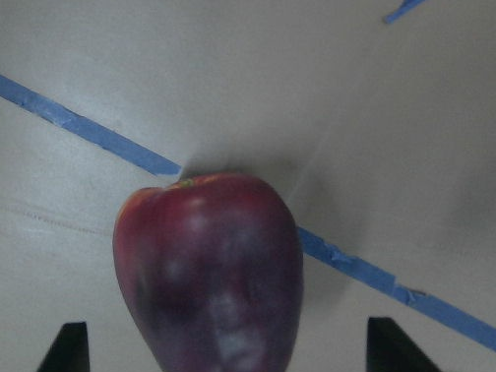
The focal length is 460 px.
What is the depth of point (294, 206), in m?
0.205
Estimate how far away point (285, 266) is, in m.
0.163
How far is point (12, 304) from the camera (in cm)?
24.6
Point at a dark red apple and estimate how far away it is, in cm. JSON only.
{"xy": [210, 256], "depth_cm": 15.7}
